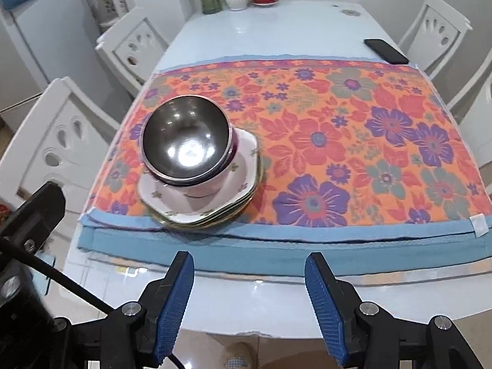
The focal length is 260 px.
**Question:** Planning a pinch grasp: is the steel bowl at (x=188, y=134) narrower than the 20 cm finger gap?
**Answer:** yes

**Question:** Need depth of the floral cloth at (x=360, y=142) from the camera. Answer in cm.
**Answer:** ~43.5 cm

